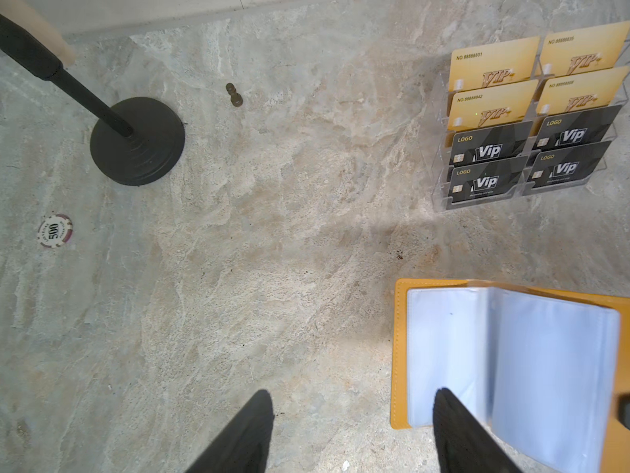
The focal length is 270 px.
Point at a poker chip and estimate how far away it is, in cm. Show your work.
Location: (56, 230)
Edge pixels: (55, 215), (55, 248)
Size in the image = 248 - 215 = 33 px
Actual size ≈ 3.9 cm
Depth = focal length · actual size / size in the image = 270 · 3.9 / 33 = 31.9 cm
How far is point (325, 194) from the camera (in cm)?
32.9
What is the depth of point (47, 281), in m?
0.311
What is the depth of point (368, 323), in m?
0.299
